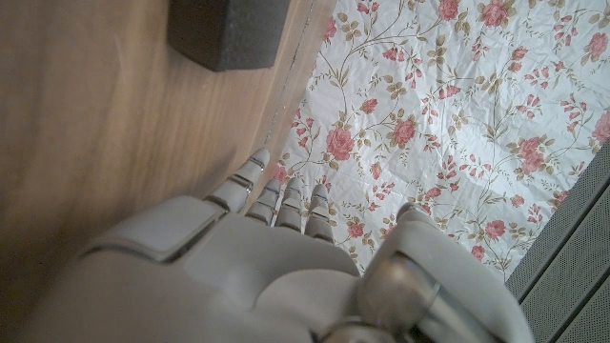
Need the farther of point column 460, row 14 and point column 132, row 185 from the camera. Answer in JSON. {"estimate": "point column 460, row 14"}
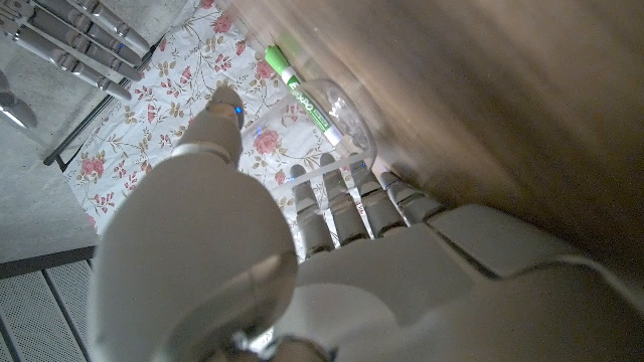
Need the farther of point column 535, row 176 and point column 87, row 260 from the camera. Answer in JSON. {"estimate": "point column 87, row 260"}
